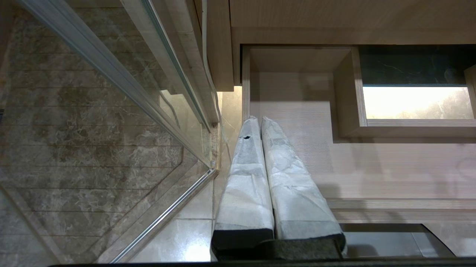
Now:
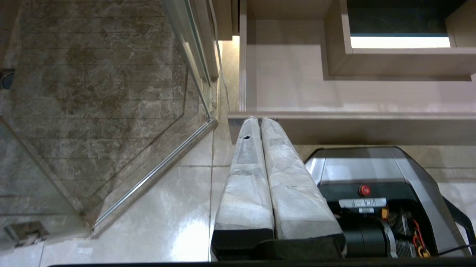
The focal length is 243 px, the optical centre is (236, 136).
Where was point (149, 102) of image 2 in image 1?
[145, 148]
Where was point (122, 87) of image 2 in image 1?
[117, 131]
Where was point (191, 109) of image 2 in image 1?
[190, 156]
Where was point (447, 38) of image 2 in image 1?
[466, 90]
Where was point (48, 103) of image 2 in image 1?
[38, 149]
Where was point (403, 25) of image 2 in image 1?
[418, 75]
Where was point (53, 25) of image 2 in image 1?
[44, 62]
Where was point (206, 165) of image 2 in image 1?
[206, 218]
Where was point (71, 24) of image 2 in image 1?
[62, 60]
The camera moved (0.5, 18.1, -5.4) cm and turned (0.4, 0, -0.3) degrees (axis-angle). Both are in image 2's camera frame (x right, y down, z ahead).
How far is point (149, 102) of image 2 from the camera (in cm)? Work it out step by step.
In image 1: (145, 148)
Lens distortion: small
Without the rotation = (145, 148) rotated by (-0.4, 0, 0.3) degrees = (145, 149)
Disparity in y = 149 − 102 = 47 px
Pixels from centre = 149 − 136 = 13 px
Depth = (focal length × move down − pixels from centre × move ahead) ÷ disparity = (243 × 18.1 − 13 × (-5.4)) ÷ 47 = (4398.3 − (-70.2)) ÷ 47 = 4468.5 ÷ 47 = 95.1 cm
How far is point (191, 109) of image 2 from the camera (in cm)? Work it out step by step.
In image 1: (190, 156)
Lens distortion: small
Without the rotation = (190, 156) rotated by (-0.4, 0, 0.3) degrees = (190, 157)
Disparity in y = 157 − 109 = 48 px
Pixels from centre = 157 − 136 = 21 px
Depth = (focal length × move down − pixels from centre × move ahead) ÷ disparity = (243 × 18.1 − 21 × (-5.4)) ÷ 48 = (4398.3 − (-113.4)) ÷ 48 = 4511.7 ÷ 48 = 94.0 cm
